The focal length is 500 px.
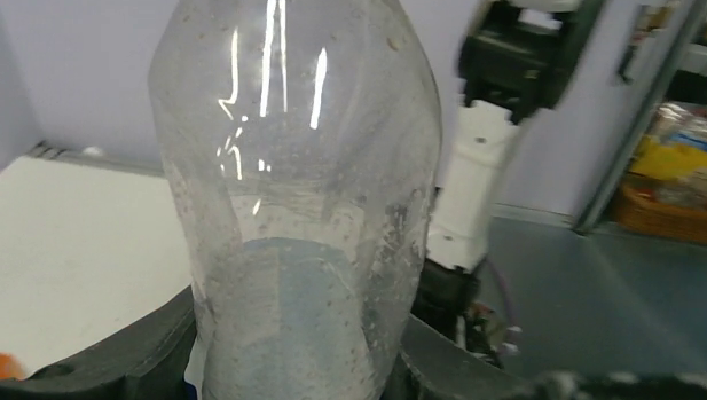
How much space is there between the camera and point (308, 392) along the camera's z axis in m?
0.07

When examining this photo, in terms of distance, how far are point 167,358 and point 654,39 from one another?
81.6 cm

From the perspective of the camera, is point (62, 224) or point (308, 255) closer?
point (308, 255)

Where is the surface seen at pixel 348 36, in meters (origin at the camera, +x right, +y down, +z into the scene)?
(-0.001, -0.022, 0.068)

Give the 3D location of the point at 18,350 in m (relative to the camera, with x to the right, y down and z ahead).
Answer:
(-0.421, 0.188, 0.576)

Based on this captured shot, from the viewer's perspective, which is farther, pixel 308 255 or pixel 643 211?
pixel 643 211

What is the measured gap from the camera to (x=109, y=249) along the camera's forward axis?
726 millimetres

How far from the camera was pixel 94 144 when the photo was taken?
94.8 cm

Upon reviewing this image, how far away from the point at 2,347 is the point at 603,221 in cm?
93.7

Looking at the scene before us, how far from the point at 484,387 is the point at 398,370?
2.0cm

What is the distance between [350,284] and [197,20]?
0.143 feet

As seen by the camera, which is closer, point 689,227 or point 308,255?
point 308,255

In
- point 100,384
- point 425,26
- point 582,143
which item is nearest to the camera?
point 100,384

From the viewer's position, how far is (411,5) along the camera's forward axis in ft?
2.38

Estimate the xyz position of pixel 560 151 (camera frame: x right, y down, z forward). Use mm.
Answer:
(337, -78, 847)

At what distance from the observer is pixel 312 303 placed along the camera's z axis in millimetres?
73

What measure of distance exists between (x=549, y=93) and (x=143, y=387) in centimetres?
44.5

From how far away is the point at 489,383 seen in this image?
6.9 centimetres

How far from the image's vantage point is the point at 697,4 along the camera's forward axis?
2.182ft

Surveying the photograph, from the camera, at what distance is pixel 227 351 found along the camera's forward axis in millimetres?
73

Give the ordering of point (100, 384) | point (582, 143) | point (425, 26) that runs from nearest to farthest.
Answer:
point (100, 384), point (425, 26), point (582, 143)

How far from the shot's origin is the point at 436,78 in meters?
0.79
